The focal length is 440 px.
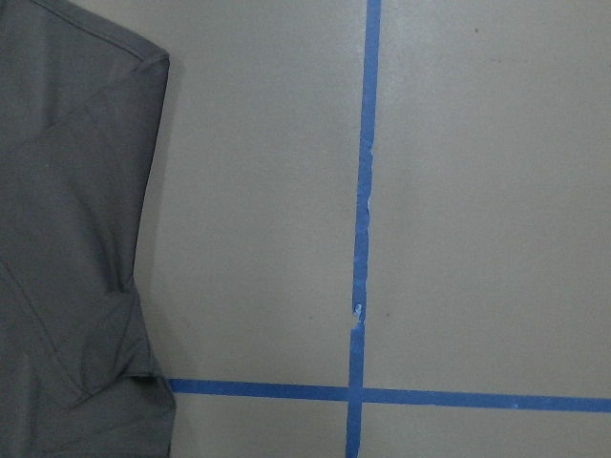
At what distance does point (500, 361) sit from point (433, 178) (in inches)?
5.38

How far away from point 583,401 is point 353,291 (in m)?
0.178

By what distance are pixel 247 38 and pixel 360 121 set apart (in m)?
0.103

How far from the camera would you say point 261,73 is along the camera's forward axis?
0.322 metres

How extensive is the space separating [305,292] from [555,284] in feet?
0.579

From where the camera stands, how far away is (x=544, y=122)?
1.042ft

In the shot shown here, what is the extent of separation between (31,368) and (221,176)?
0.191 metres

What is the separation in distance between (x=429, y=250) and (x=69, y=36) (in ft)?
1.000

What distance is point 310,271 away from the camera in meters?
0.314

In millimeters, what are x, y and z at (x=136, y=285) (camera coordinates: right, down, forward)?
(-121, 42, 316)

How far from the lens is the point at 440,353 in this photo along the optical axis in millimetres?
310

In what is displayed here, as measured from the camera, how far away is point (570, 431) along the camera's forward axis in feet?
1.008

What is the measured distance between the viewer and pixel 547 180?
315 millimetres

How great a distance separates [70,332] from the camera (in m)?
0.312

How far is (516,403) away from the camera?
1.011ft

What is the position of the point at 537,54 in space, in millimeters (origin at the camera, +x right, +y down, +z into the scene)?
(167, -126, 320)

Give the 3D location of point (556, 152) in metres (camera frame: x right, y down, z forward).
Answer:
(0.179, -0.054, 0.316)

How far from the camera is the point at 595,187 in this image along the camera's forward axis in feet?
1.033
